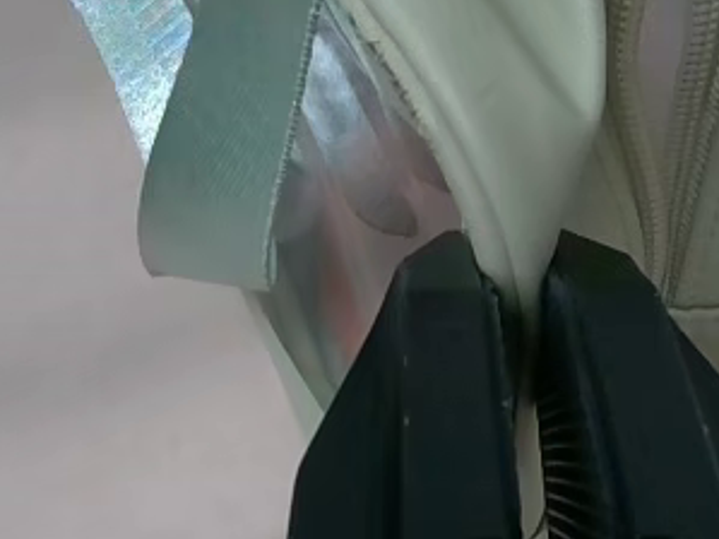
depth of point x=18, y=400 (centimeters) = 23.5
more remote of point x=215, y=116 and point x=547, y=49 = point x=215, y=116
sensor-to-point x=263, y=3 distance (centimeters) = 11.1
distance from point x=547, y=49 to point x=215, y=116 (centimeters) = 6.5
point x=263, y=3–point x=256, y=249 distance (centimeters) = 5.1
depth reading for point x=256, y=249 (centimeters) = 15.3
